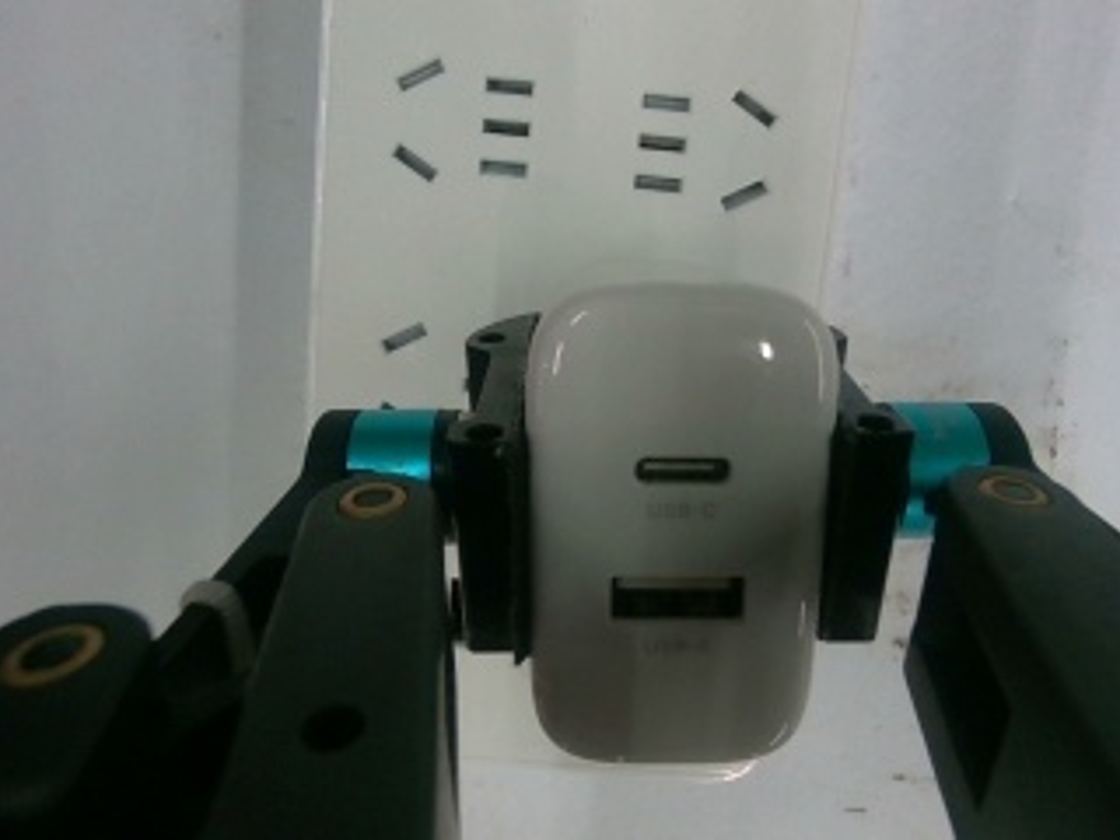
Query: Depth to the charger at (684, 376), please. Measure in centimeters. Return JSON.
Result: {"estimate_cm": 8.5}
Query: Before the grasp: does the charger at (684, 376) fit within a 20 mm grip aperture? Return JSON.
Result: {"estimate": false}
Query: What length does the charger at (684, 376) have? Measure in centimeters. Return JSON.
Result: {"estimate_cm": 5.8}
